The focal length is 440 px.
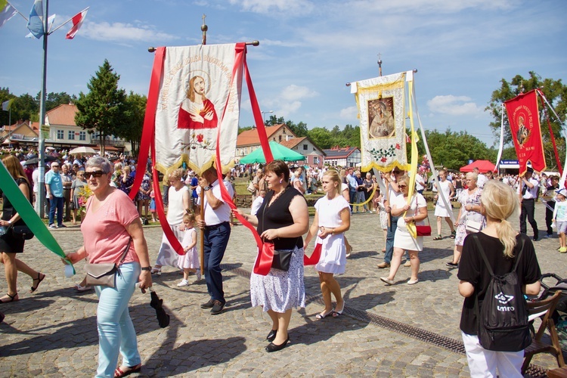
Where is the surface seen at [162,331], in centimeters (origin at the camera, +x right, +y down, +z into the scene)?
(-138, 162, 496)

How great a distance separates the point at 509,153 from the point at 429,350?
259 feet

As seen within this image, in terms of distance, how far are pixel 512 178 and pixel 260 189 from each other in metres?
25.1

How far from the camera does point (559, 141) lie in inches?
1651

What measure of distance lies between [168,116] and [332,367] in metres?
3.74

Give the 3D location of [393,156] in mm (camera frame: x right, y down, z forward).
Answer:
(2063, -617, 8172)

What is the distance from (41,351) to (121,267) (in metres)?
1.65

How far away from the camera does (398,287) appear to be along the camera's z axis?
6910mm

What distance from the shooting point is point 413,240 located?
7.06m

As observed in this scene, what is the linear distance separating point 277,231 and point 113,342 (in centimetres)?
170

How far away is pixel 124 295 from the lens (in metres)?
3.59

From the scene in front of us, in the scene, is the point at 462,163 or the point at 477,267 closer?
the point at 477,267

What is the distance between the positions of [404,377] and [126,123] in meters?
61.1

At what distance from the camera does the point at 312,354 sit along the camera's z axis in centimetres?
434

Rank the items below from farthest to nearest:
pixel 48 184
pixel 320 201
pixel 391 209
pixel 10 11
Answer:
pixel 48 184
pixel 391 209
pixel 320 201
pixel 10 11

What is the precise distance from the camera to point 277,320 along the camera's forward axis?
4.61 metres

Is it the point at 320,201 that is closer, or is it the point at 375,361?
the point at 375,361

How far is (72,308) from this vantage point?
5730mm

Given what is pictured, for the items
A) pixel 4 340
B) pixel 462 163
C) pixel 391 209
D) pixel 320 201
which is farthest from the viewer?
pixel 462 163

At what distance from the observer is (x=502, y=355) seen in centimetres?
286

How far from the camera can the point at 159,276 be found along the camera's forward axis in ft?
24.7

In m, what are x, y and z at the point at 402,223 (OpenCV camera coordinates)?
(1.97, 0.57, 7.22)

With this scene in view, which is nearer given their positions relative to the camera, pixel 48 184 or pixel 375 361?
pixel 375 361
